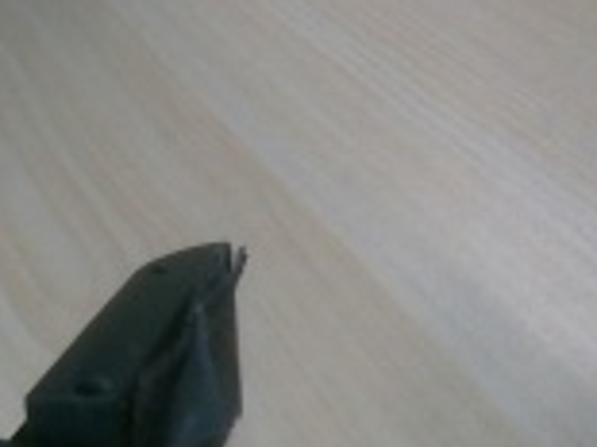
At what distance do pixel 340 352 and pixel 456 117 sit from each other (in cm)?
5.7

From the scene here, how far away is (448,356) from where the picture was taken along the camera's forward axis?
0.484 ft

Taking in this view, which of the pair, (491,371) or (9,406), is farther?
(9,406)

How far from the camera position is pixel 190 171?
19.7 cm

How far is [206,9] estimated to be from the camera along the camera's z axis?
0.228 metres

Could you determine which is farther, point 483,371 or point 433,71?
point 433,71

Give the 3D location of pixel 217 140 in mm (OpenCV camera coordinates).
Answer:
(-18, -19, 199)

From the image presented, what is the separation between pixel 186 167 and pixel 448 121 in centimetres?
6.2

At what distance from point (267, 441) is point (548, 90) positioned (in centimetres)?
9.0

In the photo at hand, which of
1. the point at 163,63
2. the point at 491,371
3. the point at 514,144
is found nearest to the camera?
the point at 491,371

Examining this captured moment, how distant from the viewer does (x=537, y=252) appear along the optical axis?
0.151 m

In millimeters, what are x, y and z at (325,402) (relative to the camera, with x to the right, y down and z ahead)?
(5, 33, 152)

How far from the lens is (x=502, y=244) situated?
0.155m

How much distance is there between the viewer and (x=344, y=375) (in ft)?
0.504

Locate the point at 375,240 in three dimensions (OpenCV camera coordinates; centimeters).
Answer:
(1.6, 0.4, 16.7)

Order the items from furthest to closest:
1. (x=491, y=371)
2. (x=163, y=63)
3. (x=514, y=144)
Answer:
(x=163, y=63) → (x=514, y=144) → (x=491, y=371)

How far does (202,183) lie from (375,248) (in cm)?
4.8

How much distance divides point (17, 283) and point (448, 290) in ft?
0.333

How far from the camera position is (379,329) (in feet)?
0.511

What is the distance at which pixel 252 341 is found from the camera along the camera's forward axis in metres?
0.166

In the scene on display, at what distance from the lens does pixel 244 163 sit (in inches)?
7.56

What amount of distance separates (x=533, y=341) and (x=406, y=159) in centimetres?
5.0
